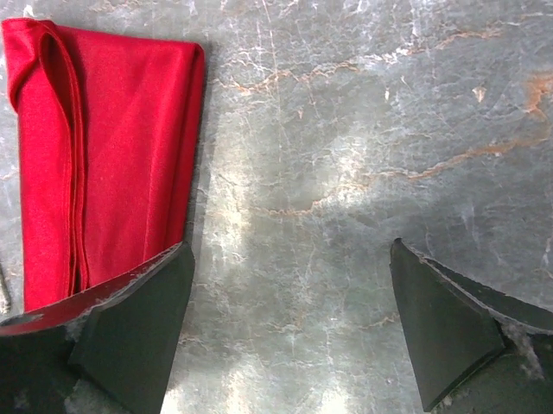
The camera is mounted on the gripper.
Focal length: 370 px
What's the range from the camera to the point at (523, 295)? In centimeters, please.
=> 12.7 cm
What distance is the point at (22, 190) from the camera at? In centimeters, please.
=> 29.2 cm
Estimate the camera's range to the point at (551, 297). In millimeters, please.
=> 122 mm
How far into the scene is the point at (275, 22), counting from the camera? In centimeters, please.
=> 16.9 cm
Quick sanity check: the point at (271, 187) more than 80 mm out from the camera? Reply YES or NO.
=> YES
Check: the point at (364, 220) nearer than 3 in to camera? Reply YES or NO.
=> NO
